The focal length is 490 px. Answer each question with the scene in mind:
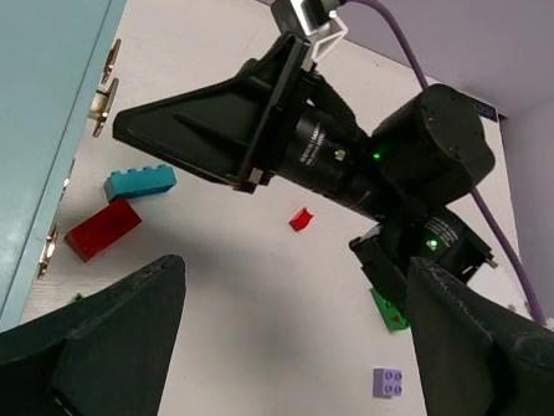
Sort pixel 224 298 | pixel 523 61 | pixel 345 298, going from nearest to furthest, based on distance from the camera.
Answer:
pixel 224 298 → pixel 345 298 → pixel 523 61

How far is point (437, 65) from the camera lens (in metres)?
0.82

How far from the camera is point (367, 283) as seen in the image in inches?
25.47

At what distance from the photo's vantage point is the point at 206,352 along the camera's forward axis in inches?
20.16

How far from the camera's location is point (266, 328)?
0.55 meters

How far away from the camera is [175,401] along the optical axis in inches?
19.02

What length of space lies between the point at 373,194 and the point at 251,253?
0.806ft

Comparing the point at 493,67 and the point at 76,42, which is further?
the point at 493,67

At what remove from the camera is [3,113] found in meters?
0.25

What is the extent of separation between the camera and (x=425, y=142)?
29.3 centimetres

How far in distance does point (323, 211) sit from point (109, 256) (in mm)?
276

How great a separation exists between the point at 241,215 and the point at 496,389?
1.674 ft

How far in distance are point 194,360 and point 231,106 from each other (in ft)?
0.99

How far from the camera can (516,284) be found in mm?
828

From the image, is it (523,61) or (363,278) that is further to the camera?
(523,61)

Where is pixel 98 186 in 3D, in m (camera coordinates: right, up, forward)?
(-0.178, 0.021, 0.502)

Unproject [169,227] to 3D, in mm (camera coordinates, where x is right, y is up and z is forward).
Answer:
(-113, -21, 529)

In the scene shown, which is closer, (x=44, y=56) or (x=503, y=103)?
(x=44, y=56)

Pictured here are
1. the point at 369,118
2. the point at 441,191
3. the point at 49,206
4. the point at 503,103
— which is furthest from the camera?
the point at 503,103

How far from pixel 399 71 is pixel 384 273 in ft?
1.81

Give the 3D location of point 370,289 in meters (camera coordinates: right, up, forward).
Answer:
(0.127, -0.110, 0.647)

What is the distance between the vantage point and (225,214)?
568mm

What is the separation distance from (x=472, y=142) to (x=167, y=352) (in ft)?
0.80
